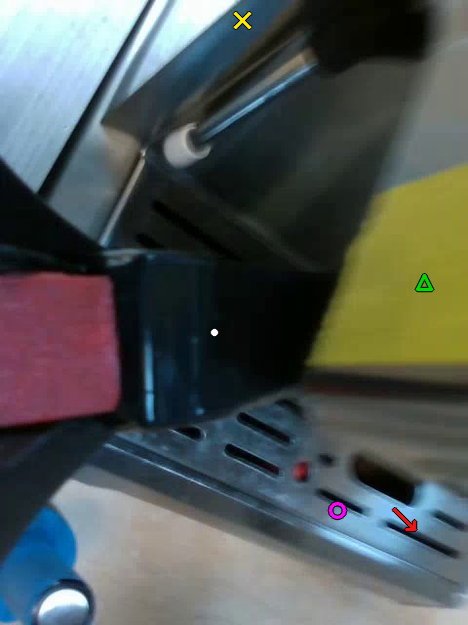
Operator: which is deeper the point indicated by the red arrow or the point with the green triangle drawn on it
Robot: The point indicated by the red arrow
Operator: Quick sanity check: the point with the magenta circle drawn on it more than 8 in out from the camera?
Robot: Yep
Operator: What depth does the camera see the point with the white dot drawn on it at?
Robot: Approx. 3.7 in
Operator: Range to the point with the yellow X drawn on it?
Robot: Approx. 7.2 in
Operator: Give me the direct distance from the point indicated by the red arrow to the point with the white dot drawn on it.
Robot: Approx. 11.4 in
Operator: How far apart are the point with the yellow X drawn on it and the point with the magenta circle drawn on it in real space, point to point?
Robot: Approx. 9.2 in
